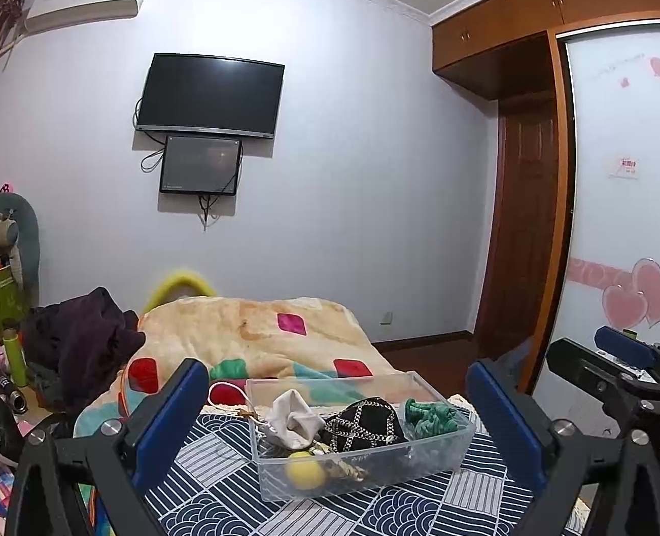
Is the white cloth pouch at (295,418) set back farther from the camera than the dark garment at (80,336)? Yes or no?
no
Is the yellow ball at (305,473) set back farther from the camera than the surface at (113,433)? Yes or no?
yes
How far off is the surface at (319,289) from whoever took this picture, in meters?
1.844 meters
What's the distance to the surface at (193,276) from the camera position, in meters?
1.527 meters
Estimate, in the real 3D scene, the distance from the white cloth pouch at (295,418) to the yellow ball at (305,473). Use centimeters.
8.2 centimeters
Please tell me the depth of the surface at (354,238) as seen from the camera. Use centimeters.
186.9 centimeters
